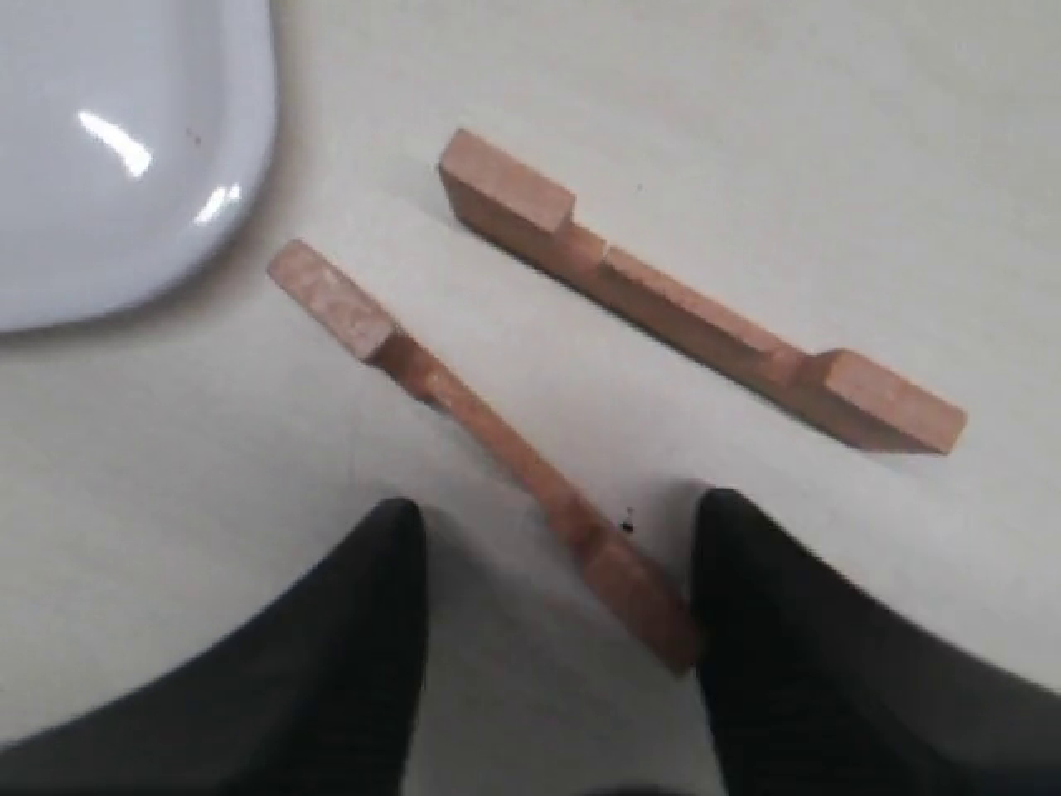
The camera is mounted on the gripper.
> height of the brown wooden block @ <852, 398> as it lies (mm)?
27 millimeters
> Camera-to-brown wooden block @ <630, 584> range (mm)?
114 millimeters
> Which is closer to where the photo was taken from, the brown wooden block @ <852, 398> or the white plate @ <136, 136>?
the brown wooden block
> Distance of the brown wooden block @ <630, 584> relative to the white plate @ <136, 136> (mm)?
104 millimeters
